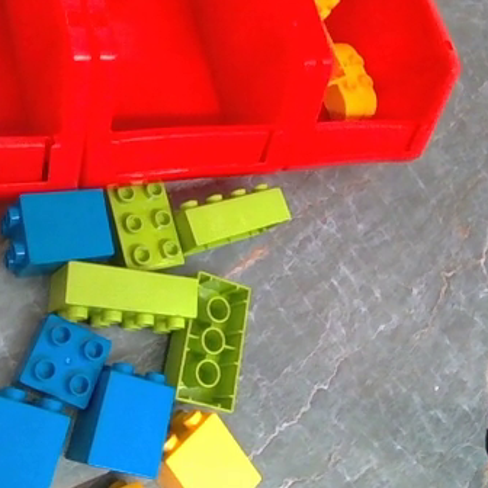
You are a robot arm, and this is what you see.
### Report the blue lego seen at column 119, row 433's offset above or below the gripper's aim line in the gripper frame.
down by 114 millimetres

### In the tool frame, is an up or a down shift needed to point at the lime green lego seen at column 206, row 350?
down

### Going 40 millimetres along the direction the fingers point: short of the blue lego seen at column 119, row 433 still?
yes

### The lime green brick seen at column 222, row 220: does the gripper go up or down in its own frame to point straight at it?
down

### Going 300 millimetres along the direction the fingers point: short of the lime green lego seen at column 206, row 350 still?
no

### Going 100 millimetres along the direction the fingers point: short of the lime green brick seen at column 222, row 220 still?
yes

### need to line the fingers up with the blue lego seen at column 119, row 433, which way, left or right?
left

